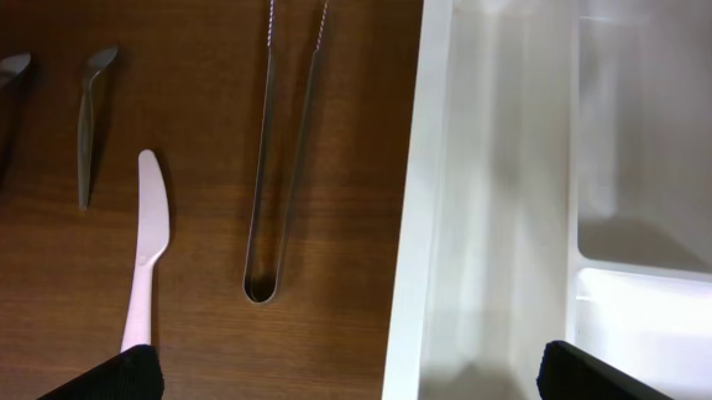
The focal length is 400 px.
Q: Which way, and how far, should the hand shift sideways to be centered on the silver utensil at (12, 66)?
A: It comes to 10.1 in to the left.
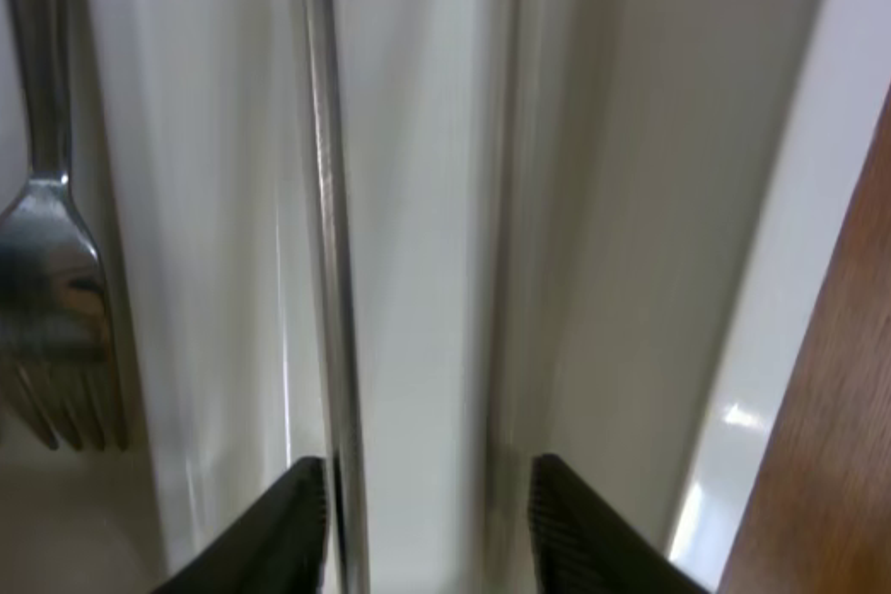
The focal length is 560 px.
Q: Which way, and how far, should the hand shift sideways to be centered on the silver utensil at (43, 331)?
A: It comes to 3.4 in to the left.
